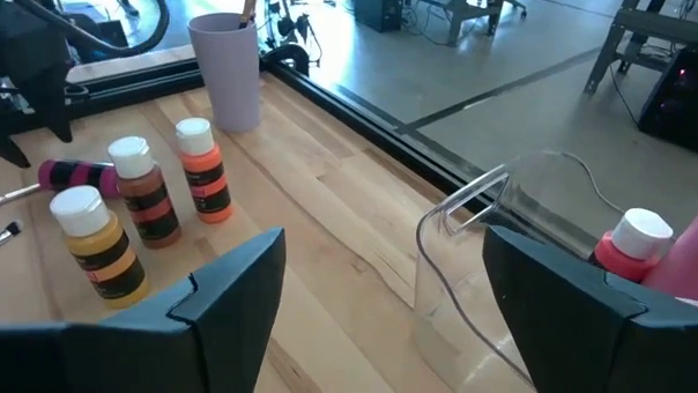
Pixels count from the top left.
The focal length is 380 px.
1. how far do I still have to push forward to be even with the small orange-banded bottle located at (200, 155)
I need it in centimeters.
About 20.9 cm
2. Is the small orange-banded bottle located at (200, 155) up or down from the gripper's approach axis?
Down
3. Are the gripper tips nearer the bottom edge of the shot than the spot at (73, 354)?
No
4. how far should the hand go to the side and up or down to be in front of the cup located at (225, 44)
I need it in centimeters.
Left 15.9 cm, then up 5.2 cm
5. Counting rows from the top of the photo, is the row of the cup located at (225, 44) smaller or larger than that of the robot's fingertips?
Smaller
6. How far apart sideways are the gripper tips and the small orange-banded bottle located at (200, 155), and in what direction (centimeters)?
Left 14.5 cm
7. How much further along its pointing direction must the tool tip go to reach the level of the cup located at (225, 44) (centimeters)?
About 34.5 cm
